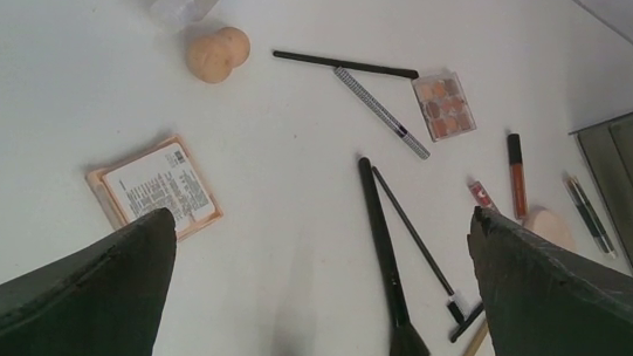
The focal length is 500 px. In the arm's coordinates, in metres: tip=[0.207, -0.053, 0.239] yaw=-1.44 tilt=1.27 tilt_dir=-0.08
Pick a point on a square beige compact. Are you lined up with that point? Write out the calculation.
Square beige compact: pixel (439, 91)
Going straight down, the gripper lands at: (135, 279)
Offset right in the image ≈ 0.297 m
Offset up in the image ≈ 0.213 m
Image right, in the arm's axes = (cos(yaw), sin(yaw)) = (cos(-1.44), sin(-1.44)) = (0.130, -0.991)
Image up, in the arm's axes = (-sin(yaw), cos(yaw)) = (0.991, 0.130)
Move = offset right · image right + offset up · image up = 0.297 · (0.130, -0.991) + 0.213 · (0.991, 0.130) = (0.250, -0.267) m
New position = tip + move = (0.207, -0.053) + (0.250, -0.267) = (0.457, -0.320) m
Length of the move = √(0.250² + (-0.267)²) = 0.366 m
Lined up (within 0.02 m)? 0.366 ≥ 0.02, so no
